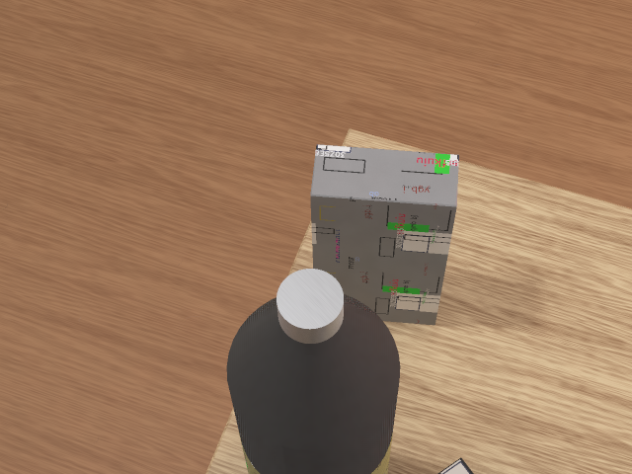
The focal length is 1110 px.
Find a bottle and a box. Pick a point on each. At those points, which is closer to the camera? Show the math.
Bottle: pixel (314, 381), depth ~ 51.6 cm
Box: pixel (385, 226), depth ~ 70.8 cm
Compare the depths: 51.6 < 70.8
Closer: bottle
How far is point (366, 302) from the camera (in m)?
0.806
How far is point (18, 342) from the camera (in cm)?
180.5
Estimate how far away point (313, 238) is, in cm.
73.0
